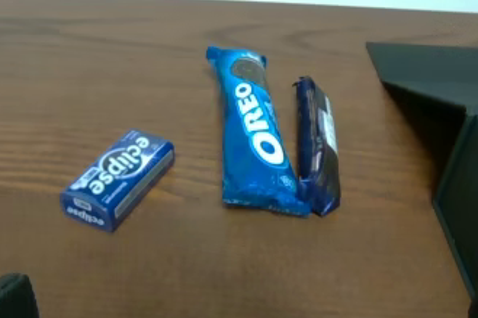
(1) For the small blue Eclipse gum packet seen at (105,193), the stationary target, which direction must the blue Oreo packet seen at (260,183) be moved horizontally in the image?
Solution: left
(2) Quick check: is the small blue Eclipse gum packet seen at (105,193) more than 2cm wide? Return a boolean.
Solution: True
